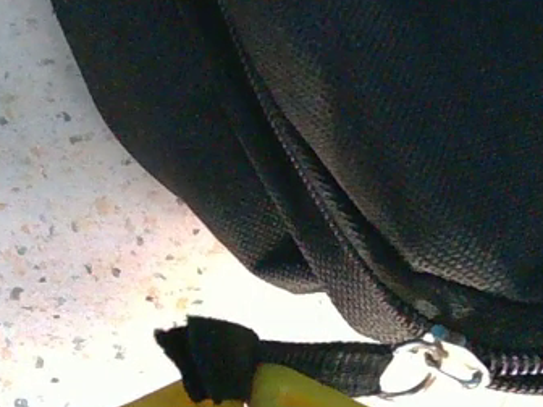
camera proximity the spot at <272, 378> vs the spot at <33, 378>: The spot at <272, 378>.
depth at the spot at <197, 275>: 6.3 inches.
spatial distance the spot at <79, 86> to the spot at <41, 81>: 0.4 inches.
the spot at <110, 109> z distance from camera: 5.6 inches.
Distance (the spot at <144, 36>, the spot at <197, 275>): 2.4 inches.
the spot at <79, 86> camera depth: 5.7 inches.
